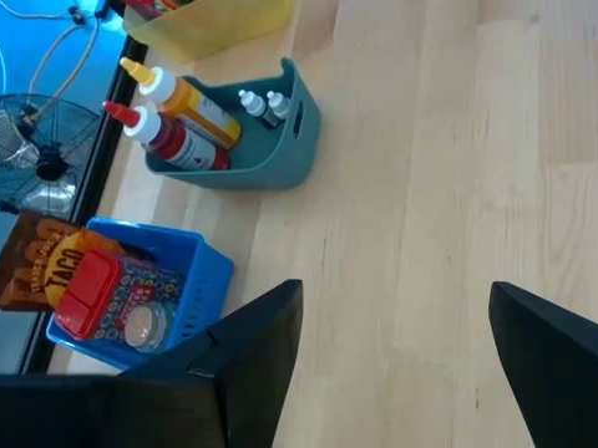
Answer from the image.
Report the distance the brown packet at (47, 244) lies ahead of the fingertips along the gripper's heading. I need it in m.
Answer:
About 0.196 meters
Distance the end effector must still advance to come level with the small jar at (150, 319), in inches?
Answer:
About 6.5 inches
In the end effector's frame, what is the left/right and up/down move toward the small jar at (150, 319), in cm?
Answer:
Left 16.7 centimeters / down 11.3 centimeters
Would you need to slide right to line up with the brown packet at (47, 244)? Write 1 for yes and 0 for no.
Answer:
0
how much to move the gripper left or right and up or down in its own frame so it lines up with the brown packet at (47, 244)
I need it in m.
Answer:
Left 0.257 meters / down 0.065 meters
